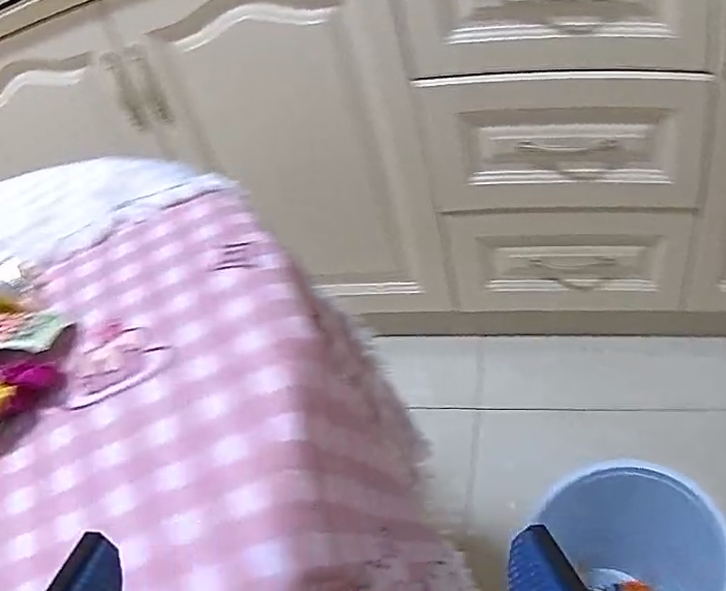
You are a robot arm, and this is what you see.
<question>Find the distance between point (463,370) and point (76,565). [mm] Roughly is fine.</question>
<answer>1074</answer>
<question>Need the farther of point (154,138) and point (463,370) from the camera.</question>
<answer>point (463,370)</answer>
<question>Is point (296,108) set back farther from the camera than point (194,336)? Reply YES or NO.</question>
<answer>YES</answer>
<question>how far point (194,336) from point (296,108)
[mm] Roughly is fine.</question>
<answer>670</answer>
